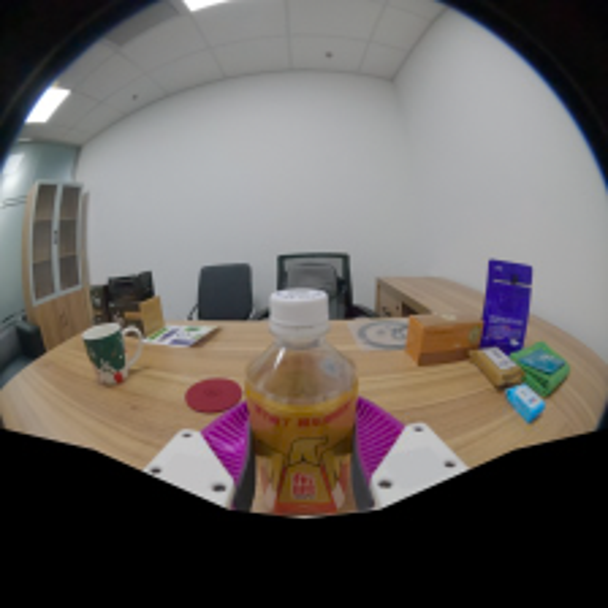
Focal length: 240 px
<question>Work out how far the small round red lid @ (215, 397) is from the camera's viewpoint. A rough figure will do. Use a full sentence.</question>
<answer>The small round red lid @ (215, 397) sits 31 centimetres from the camera.</answer>
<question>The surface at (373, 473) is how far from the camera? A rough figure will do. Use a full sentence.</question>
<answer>The surface at (373, 473) lies at roughly 6 centimetres from the camera.</answer>
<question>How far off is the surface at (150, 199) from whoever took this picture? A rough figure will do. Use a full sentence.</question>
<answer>From the viewpoint of this photo, the surface at (150, 199) is 152 centimetres away.</answer>
